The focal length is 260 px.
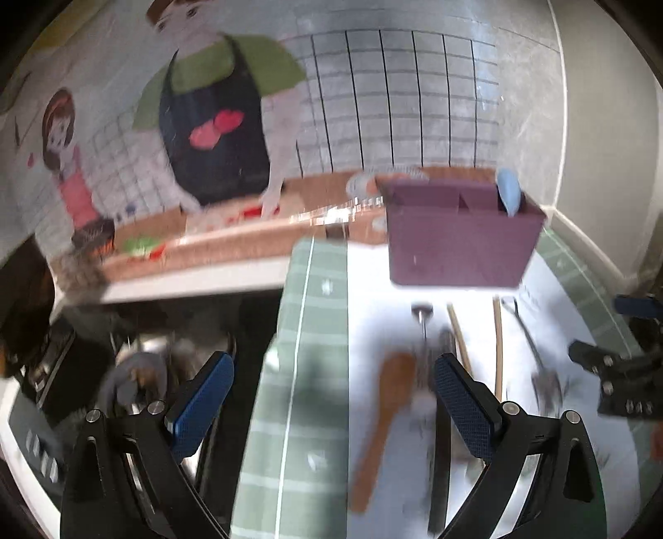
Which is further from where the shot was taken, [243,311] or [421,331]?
[243,311]

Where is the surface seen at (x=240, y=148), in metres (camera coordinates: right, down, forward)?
(-0.123, -0.176, 0.293)

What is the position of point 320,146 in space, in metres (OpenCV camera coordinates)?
(-0.015, -0.170, 0.295)

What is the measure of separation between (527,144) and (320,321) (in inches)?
15.49

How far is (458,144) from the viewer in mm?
279

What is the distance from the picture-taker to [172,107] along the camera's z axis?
24.2 centimetres

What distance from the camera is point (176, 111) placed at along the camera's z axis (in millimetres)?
247

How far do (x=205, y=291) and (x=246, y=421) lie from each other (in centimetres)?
22.2

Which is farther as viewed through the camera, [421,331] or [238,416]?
[421,331]

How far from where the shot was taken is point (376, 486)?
14.1 centimetres

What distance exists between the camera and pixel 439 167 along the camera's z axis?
303 mm

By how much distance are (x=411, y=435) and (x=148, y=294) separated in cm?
45.0

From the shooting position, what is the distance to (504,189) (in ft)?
0.819

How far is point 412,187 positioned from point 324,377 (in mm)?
236

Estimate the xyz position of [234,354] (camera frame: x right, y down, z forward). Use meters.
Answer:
(-0.104, 0.079, 0.250)

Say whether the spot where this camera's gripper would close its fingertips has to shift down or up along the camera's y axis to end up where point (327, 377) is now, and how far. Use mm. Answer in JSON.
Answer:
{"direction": "down", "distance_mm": 53}

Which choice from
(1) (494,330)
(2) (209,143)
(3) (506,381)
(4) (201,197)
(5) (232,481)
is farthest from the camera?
(4) (201,197)

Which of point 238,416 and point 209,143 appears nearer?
point 238,416

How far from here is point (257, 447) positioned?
0.163m

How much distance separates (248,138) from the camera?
0.285 metres

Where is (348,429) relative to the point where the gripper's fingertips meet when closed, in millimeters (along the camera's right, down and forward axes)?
(13, 85, 50)

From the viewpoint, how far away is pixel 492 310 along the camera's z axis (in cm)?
24.9

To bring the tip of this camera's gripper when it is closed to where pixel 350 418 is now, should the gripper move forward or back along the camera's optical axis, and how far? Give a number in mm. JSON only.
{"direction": "forward", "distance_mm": 57}

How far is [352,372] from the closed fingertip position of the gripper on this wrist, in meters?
0.104

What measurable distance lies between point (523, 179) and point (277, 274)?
0.413m

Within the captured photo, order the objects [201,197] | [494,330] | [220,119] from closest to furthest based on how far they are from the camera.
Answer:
[494,330], [220,119], [201,197]

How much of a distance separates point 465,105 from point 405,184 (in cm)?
14.8
